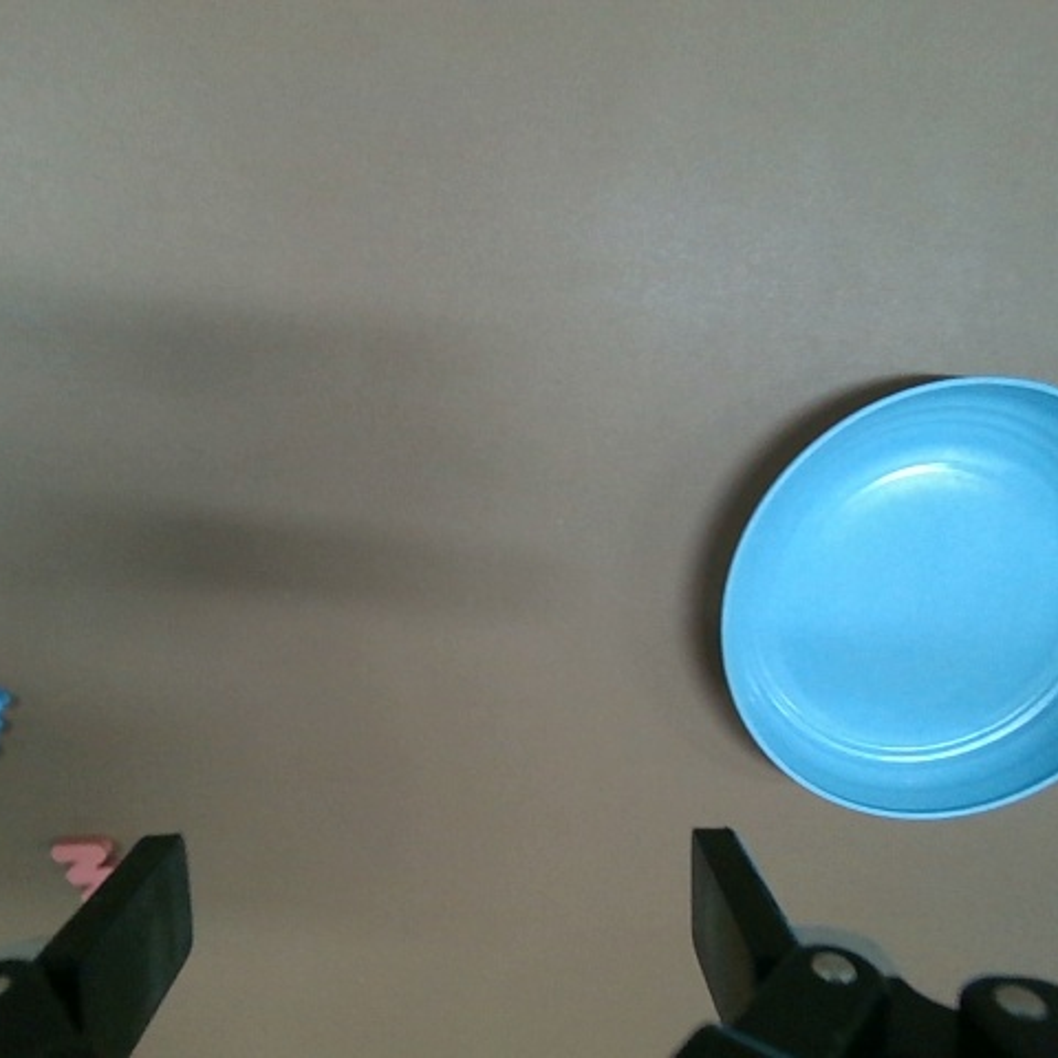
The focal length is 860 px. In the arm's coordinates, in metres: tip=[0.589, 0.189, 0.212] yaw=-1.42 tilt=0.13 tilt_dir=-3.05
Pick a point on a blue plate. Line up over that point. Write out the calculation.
Blue plate: at (962, 574)
Where the gripper would land: (472, 549)
Error right in the picture: about 0.216 m
Error up in the picture: about -0.014 m
Picture right, in the arm's axes = (cos(yaw), sin(yaw)) = (cos(-1.42), sin(-1.42)) = (0.150, -0.989)
Picture up, in the arm's axes = (-sin(yaw), cos(yaw)) = (0.989, 0.150)
Move = error right * picture right + error up * picture up = 0.216 * (0.150, -0.989) + (-0.014) * (0.989, 0.150) = (0.019, -0.216) m
New position = tip + move = (0.589, 0.189) + (0.019, -0.216) = (0.608, -0.027) m
Distance to move = sqrt(0.019^2 + (-0.216)^2) = 0.217 m
Lined up before the move (within 0.02 m)? 0.217 >= 0.02, so no
